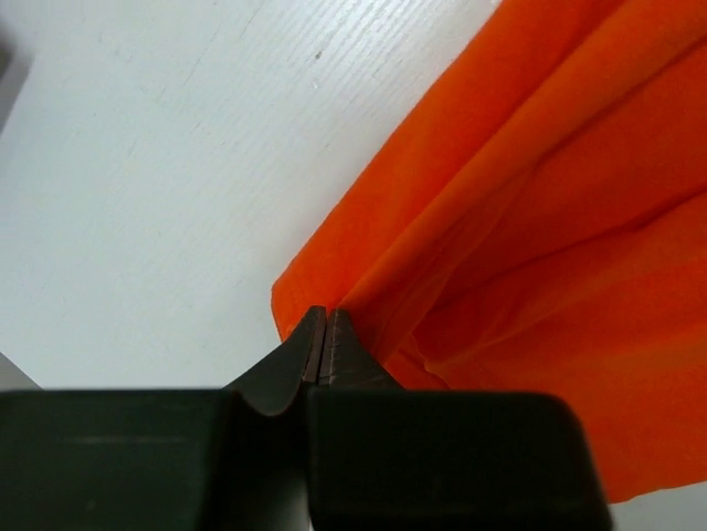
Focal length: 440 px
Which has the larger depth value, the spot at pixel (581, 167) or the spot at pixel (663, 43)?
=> spot at pixel (581, 167)
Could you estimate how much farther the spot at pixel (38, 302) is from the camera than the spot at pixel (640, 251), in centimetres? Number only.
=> 11.1
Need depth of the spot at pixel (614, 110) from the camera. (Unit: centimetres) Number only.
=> 14.4
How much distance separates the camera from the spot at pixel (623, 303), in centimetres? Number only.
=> 17.0
